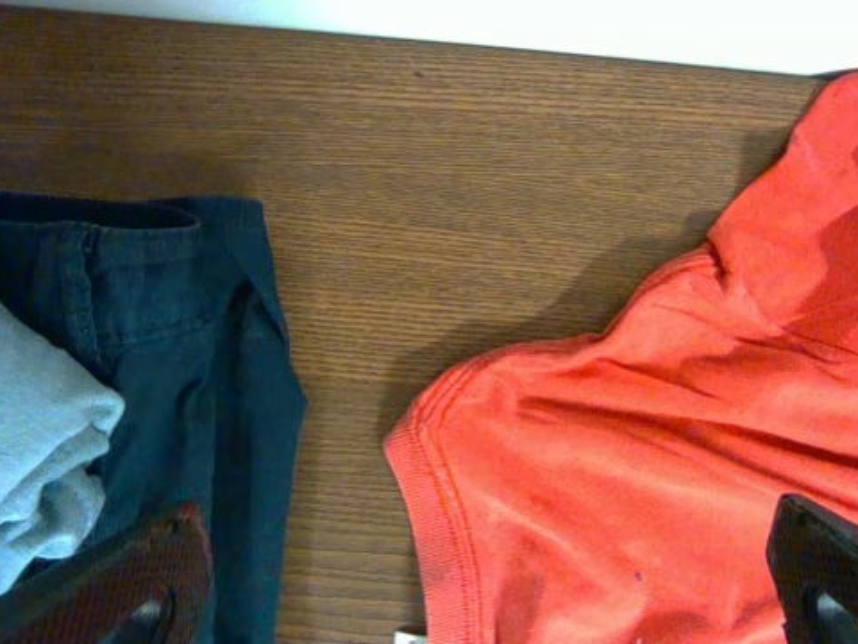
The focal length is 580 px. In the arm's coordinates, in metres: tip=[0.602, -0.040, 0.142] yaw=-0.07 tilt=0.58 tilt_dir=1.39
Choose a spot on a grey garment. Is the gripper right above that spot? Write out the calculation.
Grey garment: pixel (20, 414)
Spot straight below the gripper: (466, 448)
Gap right in the image: about -0.123 m
Gap up in the image: about 0.015 m
Image right, in the arm's axes = (cos(yaw), sin(yaw)) = (cos(-0.07), sin(-0.07)) = (0.998, -0.070)
Image up, in the arm's axes = (-sin(yaw), cos(yaw)) = (0.070, 0.998)
Move = gap right * image right + gap up * image up = -0.123 * (0.998, -0.070) + 0.015 * (0.070, 0.998) = (-0.122, 0.024) m
Goal = tip + move = (0.602, -0.040) + (-0.122, 0.024) = (0.480, -0.016) m
Length of the move = sqrt((-0.122)^2 + 0.024^2) = 0.124 m
Lined up (within 0.02 m)? 0.124 >= 0.02, so no
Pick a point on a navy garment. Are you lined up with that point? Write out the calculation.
Navy garment: pixel (140, 279)
Spot straight below the gripper: (466, 448)
Gap right in the image: about -0.108 m
Gap up in the image: about 0.058 m
Image right, in the arm's axes = (cos(yaw), sin(yaw)) = (cos(-0.07), sin(-0.07)) = (0.998, -0.070)
Image up, in the arm's axes = (-sin(yaw), cos(yaw)) = (0.070, 0.998)
Move = gap right * image right + gap up * image up = -0.108 * (0.998, -0.070) + 0.058 * (0.070, 0.998) = (-0.104, 0.065) m
Goal = tip + move = (0.602, -0.040) + (-0.104, 0.065) = (0.498, 0.025) m
Length of the move = sqrt((-0.104)^2 + 0.065^2) = 0.123 m
Lined up (within 0.02 m)? 0.123 >= 0.02, so no
